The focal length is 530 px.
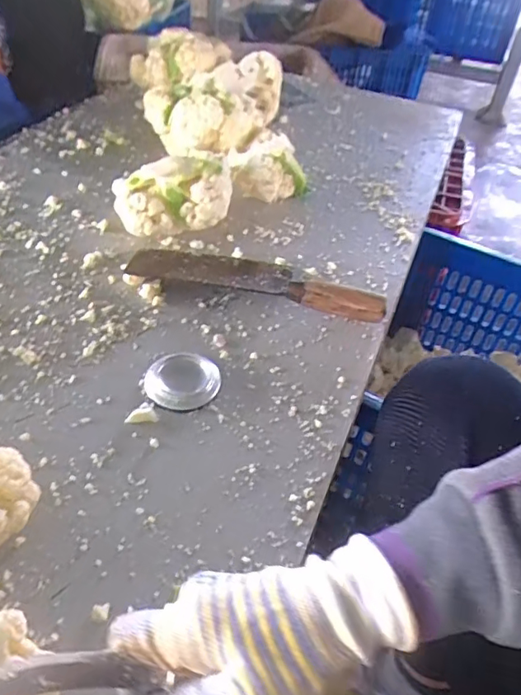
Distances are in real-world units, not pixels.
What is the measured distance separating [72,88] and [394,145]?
85.2cm

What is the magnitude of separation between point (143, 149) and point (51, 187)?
0.166 metres

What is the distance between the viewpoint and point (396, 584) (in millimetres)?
243

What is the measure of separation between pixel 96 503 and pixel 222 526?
3.58 inches

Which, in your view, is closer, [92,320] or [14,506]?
[14,506]

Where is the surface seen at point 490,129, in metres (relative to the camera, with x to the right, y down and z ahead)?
(0.943, -0.893, 2.152)

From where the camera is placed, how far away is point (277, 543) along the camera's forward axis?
0.362 m

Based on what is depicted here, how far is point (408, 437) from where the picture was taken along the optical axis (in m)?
0.346

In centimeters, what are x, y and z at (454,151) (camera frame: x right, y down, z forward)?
(33.9, -34.2, 91.7)

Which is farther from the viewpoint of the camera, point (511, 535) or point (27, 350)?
point (27, 350)

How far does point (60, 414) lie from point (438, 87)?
2095 millimetres

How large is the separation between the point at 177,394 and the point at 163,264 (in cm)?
17.5

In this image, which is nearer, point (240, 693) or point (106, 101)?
point (240, 693)

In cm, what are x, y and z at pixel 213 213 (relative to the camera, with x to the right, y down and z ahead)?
(-5.3, -14.9, 58.5)

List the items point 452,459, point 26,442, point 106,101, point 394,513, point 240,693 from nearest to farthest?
point 240,693 → point 452,459 → point 394,513 → point 26,442 → point 106,101

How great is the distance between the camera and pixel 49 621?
0.317 metres

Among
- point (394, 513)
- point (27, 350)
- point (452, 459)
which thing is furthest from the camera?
point (27, 350)

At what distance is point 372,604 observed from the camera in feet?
0.794

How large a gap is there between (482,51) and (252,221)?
1.862 meters

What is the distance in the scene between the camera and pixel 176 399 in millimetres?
439

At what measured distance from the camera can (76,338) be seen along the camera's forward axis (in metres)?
0.489

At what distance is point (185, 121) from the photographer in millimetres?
678

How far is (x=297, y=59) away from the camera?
1.221 meters
